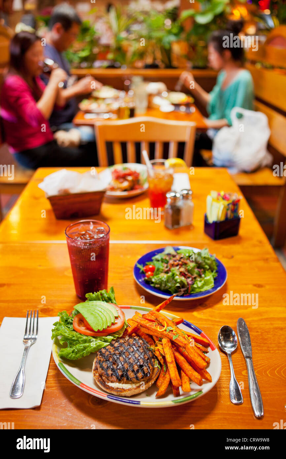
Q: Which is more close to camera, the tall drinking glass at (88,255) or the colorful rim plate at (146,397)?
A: the colorful rim plate
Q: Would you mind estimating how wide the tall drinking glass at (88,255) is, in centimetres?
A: about 6.7 centimetres
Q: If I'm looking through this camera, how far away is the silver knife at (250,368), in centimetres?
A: about 79.0 centimetres
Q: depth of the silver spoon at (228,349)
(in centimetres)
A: about 82.6 centimetres
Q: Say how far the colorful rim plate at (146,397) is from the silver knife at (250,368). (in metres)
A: about 0.168 metres
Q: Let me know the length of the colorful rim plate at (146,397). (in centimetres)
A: about 22.1 centimetres
